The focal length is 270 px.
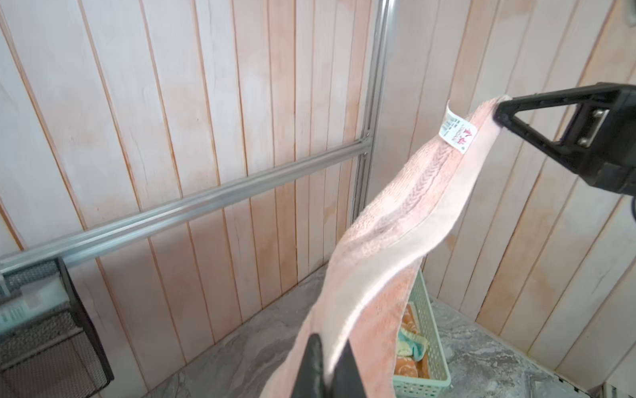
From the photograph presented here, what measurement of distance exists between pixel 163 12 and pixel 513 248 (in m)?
0.87

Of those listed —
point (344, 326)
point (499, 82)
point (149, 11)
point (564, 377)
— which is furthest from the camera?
point (564, 377)

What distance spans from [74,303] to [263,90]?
433mm

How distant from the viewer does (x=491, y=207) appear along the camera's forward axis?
27.06 inches

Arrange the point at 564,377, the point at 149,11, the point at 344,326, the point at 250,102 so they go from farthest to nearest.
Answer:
1. the point at 564,377
2. the point at 250,102
3. the point at 149,11
4. the point at 344,326

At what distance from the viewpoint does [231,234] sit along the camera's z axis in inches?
24.49

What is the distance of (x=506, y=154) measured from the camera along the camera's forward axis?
63.2 centimetres

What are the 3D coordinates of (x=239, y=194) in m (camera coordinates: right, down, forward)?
(-0.163, -0.010, 0.569)

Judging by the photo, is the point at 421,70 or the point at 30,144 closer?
the point at 30,144

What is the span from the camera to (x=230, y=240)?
2.059 ft

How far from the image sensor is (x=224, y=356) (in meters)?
0.65

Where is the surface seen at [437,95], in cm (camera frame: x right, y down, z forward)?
(31.9, -25.7, 69.5)

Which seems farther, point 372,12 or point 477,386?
point 372,12

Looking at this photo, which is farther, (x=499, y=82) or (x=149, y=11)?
(x=499, y=82)

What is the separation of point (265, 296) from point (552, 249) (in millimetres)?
742

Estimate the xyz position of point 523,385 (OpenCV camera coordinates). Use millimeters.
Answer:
(480, 405, 612)

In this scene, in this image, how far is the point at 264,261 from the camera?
2.388 ft

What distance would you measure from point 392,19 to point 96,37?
25.55 inches

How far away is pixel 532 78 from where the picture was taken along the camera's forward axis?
558mm

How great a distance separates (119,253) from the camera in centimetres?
46.7

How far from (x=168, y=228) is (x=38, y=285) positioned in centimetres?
16.6

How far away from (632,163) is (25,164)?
613 mm

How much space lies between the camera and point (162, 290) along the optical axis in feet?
1.78
